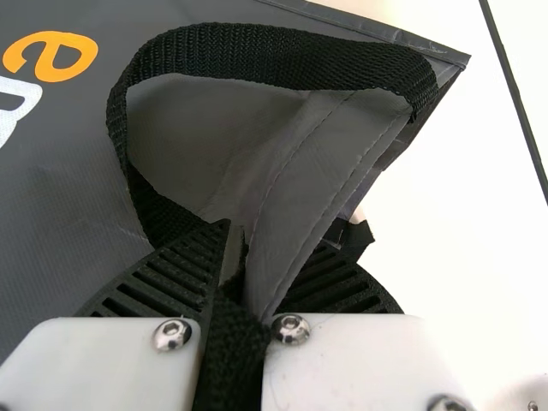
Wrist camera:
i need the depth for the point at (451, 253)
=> 0.343 m
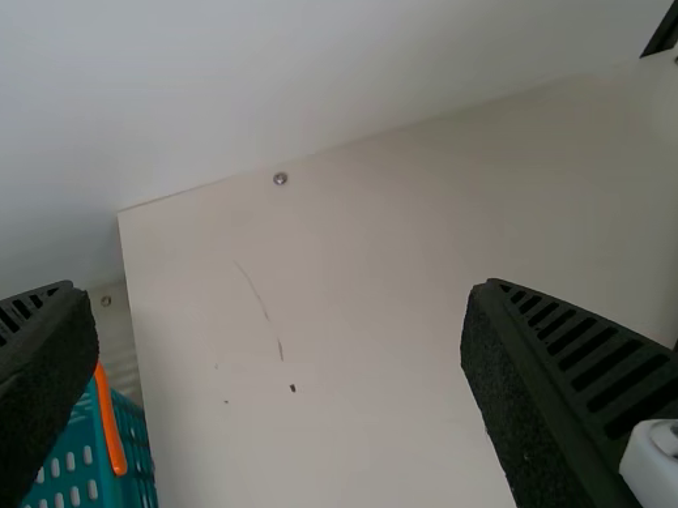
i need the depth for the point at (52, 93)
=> 0.373 m
